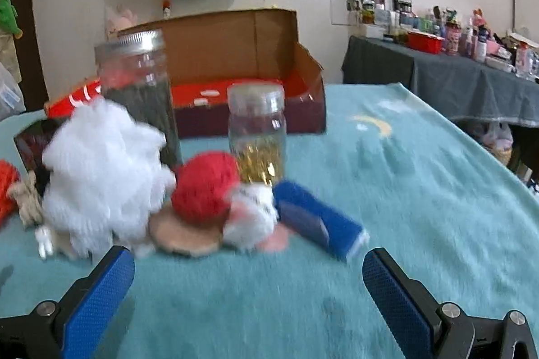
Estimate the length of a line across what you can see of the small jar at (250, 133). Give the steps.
True size ≈ 4.2 cm
Edges: (228, 134), (285, 133)
Size in the image = √((285 − 228)² + (134 − 133)²) = 57 px
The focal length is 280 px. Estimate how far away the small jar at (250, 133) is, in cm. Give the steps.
Depth = focal length × true size ÷ size in the image = 280 × 4.2 ÷ 57 = 20.6 cm
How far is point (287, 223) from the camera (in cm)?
17.9
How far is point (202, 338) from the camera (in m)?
0.12
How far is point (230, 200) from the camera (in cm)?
16.3
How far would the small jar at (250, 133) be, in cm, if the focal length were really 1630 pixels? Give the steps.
Depth = focal length × true size ÷ size in the image = 1630 × 4.2 ÷ 57 = 120.1 cm
